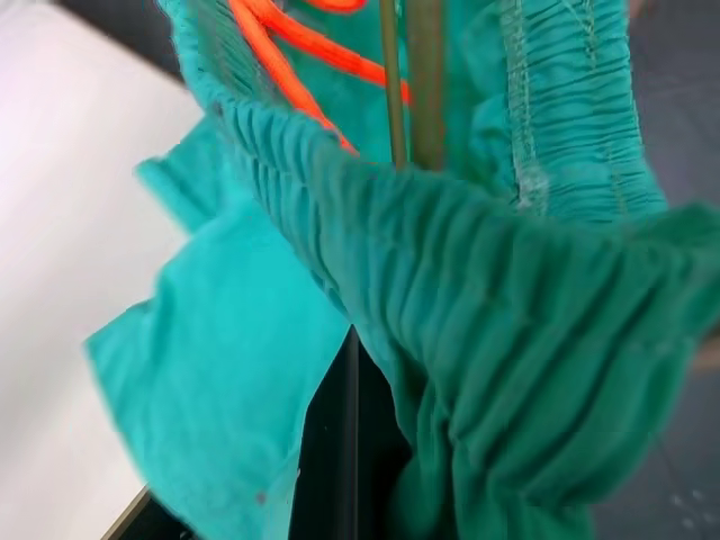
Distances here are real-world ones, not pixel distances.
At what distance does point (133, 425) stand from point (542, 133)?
0.248 m

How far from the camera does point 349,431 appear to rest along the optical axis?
0.062m

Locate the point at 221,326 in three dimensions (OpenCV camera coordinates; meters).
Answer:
(-0.075, 0.032, 0.248)

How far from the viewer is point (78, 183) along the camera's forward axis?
349 millimetres

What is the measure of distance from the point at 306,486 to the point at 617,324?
5.5 cm

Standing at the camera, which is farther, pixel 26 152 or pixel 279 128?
pixel 26 152

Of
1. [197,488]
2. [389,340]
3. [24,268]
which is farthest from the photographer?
[24,268]

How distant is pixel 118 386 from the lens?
24.7 centimetres

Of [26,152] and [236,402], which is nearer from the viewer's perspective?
[236,402]

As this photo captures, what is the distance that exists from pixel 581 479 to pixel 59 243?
0.371 meters

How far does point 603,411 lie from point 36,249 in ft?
1.255

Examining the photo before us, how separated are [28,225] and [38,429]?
155 mm

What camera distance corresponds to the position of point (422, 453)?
0.064 m

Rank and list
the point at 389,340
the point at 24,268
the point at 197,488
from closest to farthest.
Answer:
the point at 389,340 < the point at 197,488 < the point at 24,268

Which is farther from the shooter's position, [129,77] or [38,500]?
[129,77]

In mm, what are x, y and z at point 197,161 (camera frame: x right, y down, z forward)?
(-97, -67, 273)

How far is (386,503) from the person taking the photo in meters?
0.060

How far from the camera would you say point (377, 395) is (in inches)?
2.65

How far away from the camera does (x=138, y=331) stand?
0.250m

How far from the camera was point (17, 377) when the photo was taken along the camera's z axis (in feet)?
0.969

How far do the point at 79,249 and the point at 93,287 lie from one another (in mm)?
35

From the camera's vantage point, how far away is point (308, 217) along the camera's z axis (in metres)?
0.075

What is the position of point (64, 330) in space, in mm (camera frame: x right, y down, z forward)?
(-202, 42, 305)
